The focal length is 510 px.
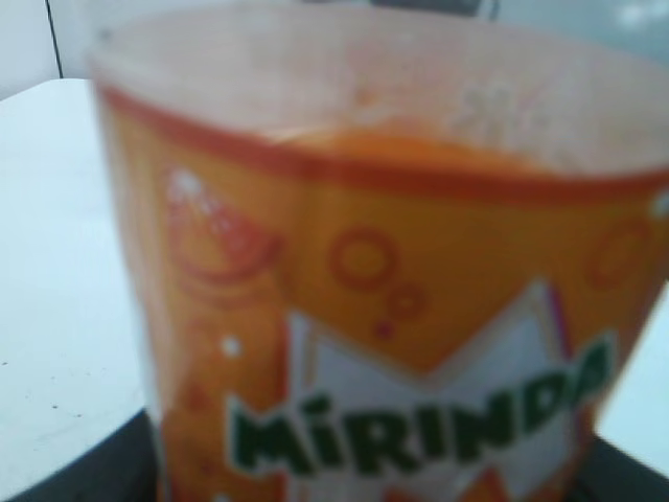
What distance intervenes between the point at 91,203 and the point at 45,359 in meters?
0.128

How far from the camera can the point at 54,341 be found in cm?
21.8

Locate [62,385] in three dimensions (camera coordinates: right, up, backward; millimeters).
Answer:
(-105, -58, -199)

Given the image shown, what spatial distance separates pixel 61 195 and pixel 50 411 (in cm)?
17.1

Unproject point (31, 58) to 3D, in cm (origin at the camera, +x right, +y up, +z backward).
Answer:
(-27.5, 16.0, -47.2)

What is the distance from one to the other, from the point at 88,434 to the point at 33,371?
42mm

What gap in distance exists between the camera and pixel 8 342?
0.709 ft

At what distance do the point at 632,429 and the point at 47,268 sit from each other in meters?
0.271

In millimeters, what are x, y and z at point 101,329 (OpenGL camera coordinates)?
(-101, -42, -225)

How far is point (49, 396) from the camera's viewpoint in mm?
194

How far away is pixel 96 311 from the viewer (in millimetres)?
235

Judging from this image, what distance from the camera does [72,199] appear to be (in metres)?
0.317

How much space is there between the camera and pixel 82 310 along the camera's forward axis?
236mm

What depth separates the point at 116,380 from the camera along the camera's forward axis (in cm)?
20.3

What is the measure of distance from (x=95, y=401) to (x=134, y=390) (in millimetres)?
14

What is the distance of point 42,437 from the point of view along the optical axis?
0.180 meters

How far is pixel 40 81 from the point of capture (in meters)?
0.481

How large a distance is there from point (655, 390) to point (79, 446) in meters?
0.224
